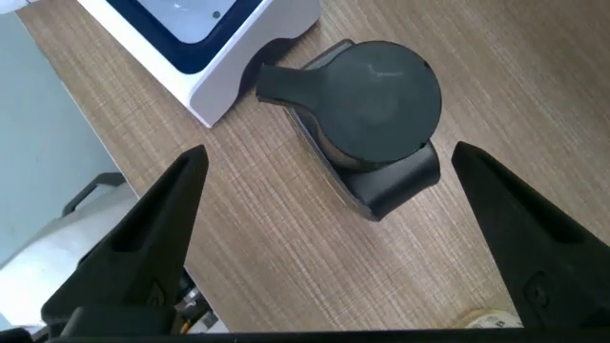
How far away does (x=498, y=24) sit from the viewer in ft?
0.693

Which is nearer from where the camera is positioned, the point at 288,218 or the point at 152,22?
the point at 152,22

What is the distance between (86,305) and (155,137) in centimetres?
17.4

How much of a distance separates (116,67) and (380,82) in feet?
0.720

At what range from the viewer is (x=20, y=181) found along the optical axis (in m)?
1.029

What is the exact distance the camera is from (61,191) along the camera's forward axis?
1026 millimetres

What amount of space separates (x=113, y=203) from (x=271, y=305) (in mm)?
644

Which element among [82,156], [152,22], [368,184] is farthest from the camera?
[82,156]

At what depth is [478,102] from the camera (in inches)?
8.18

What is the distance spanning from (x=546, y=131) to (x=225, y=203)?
21.9 cm

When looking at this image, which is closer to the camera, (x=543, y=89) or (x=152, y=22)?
(x=152, y=22)

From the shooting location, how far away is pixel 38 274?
0.698 meters

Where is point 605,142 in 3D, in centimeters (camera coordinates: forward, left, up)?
(20.1, -19.7, 1.8)

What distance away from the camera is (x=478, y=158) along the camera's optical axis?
0.106m

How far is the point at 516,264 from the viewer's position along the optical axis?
0.280 feet

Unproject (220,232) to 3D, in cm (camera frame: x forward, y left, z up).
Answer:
(21.1, 5.6, -4.2)

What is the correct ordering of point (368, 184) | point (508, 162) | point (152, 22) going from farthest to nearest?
point (508, 162)
point (152, 22)
point (368, 184)

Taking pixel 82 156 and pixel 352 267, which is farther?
pixel 82 156

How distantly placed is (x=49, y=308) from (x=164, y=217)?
1.20 inches

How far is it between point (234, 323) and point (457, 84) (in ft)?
0.720

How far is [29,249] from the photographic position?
0.697 m

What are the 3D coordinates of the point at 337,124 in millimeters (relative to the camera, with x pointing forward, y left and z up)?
(75, -8, 11)

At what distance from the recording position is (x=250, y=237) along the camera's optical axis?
210mm
